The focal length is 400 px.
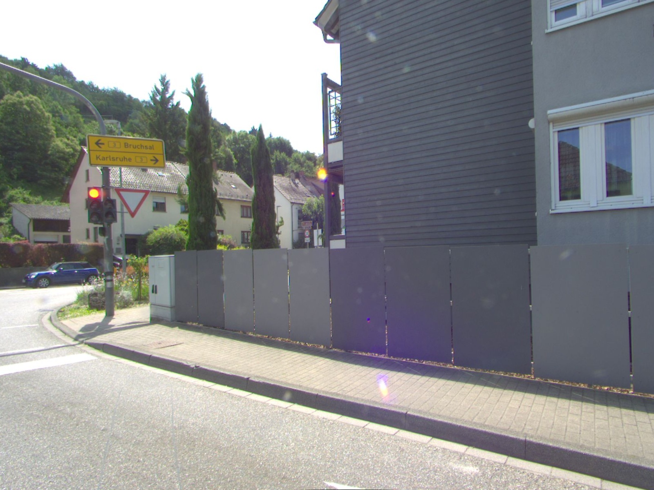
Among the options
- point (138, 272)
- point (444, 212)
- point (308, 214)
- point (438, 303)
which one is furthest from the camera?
point (308, 214)

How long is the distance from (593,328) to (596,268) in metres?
0.60

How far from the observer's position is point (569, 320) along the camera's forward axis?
13.4 feet

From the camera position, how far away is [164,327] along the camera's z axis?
7.99m

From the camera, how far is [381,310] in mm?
5386

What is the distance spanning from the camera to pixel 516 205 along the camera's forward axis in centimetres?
731

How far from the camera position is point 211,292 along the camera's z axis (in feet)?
25.6

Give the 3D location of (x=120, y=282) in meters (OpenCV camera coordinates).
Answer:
(-7.12, 1.25, 14.24)

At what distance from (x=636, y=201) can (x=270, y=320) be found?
5686 mm

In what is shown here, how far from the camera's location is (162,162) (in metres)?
11.0

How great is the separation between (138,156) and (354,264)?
776 centimetres

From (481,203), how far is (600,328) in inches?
161

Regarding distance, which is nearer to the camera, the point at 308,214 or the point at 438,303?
the point at 438,303

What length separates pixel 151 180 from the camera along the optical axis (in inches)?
1533

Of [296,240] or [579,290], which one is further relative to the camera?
[296,240]

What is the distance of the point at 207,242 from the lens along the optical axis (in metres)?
10.1

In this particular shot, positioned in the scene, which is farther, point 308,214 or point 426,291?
point 308,214

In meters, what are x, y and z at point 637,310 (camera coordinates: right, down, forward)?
(3.05, 0.61, 3.78)

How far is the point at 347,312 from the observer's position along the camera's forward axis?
18.7 feet

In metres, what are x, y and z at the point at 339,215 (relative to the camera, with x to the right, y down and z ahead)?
(0.47, -1.08, 15.22)

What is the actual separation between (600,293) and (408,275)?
2105 millimetres

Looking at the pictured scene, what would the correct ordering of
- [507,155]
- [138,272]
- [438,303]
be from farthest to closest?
[138,272]
[507,155]
[438,303]

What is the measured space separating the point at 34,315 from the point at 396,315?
10.3m
